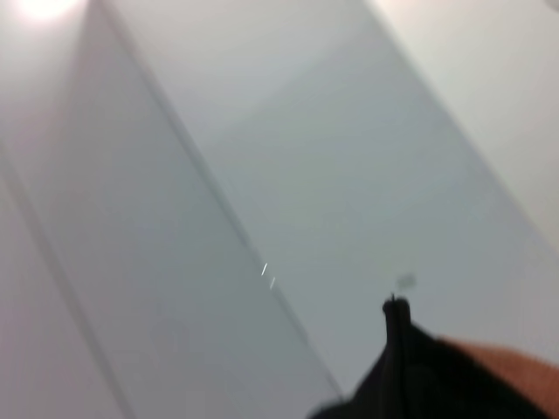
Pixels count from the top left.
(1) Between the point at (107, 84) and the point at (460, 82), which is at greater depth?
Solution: The point at (107, 84) is more distant.
